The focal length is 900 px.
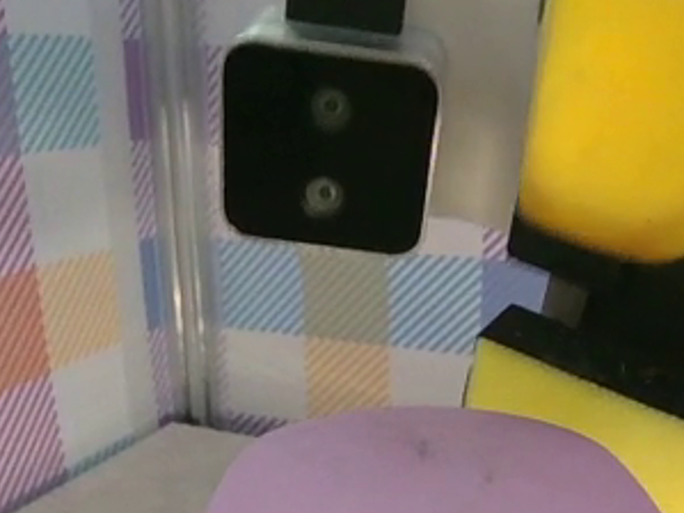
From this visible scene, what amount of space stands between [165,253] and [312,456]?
81.3 cm

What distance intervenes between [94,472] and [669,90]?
73.1cm

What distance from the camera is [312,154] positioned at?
178 millimetres

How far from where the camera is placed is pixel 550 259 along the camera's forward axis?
17.0 cm

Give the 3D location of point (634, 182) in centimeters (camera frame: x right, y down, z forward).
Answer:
(2.6, -0.7, 8.0)

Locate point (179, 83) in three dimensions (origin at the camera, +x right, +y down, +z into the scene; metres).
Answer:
(-0.143, -0.153, 0.844)

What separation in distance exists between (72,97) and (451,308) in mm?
361

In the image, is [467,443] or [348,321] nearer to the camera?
[467,443]

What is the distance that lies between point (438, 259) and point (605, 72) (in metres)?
0.710

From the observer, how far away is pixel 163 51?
32.97 inches

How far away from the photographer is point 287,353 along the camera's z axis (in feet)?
2.878

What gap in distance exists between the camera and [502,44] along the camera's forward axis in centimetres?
17.3

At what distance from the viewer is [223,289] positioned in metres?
0.898

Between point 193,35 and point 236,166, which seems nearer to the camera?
point 236,166

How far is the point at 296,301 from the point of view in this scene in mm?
862

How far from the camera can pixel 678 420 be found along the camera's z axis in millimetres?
142

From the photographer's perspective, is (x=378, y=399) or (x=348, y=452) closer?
(x=348, y=452)

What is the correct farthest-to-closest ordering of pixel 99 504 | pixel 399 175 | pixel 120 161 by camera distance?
pixel 120 161 > pixel 99 504 > pixel 399 175

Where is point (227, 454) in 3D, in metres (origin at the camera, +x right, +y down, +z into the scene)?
(-0.098, 0.171, 0.775)

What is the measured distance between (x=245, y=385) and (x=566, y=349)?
769 mm

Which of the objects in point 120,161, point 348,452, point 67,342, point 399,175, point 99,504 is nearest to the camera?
point 348,452

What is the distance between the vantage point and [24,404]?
2.415ft
